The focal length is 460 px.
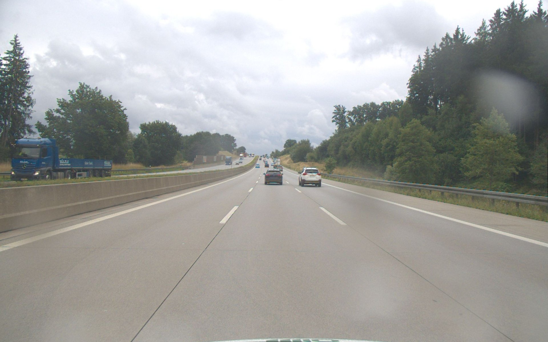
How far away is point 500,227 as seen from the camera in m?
12.9

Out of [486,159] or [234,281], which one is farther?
[486,159]

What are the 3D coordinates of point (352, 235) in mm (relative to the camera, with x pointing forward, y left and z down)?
(10878, -1737, 1526)

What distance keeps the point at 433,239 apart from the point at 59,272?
7.73 meters

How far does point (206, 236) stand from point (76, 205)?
6.59 metres

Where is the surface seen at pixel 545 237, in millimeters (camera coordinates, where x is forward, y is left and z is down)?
(11038, -6403, 1591)

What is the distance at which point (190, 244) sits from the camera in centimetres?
929

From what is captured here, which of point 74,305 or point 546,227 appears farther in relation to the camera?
point 546,227

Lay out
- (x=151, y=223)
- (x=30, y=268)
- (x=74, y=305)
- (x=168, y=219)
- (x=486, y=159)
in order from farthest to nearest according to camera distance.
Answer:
(x=486, y=159), (x=168, y=219), (x=151, y=223), (x=30, y=268), (x=74, y=305)

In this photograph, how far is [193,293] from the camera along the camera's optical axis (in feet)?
18.6

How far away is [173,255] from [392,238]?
16.8 ft

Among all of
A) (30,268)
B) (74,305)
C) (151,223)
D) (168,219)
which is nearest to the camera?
(74,305)

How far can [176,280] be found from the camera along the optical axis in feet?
20.9

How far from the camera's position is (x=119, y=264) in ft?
24.1

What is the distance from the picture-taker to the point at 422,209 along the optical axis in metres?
18.8

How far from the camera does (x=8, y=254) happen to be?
8018mm

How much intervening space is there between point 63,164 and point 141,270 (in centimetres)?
3711

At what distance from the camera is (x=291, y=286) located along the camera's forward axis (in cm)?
608

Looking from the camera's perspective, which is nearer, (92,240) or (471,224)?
(92,240)

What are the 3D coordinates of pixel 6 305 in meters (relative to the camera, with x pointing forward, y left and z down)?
(5.10, 3.01, 1.45)

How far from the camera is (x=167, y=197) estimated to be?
2417cm

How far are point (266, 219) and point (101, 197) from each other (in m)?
6.92

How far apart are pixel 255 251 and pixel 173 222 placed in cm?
517
